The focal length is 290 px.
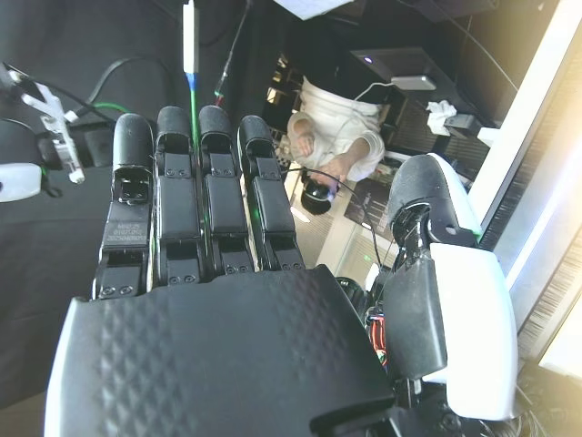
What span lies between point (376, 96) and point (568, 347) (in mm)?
1328

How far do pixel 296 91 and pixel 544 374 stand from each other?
1.485 meters

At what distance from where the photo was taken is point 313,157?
1507 millimetres

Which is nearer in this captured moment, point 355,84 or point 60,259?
point 60,259

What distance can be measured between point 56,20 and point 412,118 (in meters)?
1.807

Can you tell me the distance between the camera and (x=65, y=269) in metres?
0.651

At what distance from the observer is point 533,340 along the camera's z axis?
345 mm

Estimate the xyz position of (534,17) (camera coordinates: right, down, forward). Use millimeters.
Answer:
(748, -672, 832)

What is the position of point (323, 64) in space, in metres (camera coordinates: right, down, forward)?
(0.136, -0.766, 1.285)

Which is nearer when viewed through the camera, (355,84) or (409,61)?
(409,61)

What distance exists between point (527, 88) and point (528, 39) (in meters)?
0.731

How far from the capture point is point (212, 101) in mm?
774

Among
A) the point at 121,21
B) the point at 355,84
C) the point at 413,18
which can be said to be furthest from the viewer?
the point at 355,84

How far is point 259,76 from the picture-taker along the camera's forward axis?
0.850m

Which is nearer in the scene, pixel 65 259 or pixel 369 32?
pixel 65 259

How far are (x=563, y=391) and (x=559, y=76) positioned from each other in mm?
422

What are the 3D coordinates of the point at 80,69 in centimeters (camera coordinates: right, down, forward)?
(-39.3, -30.5, 51.1)

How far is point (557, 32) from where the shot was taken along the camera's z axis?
16.06 inches

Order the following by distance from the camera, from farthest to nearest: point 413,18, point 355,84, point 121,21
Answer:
point 355,84
point 413,18
point 121,21

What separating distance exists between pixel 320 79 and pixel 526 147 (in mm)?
1157

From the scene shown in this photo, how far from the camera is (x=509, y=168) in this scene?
1.359 feet

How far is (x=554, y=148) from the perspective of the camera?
0.373m

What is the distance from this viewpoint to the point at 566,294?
326 millimetres
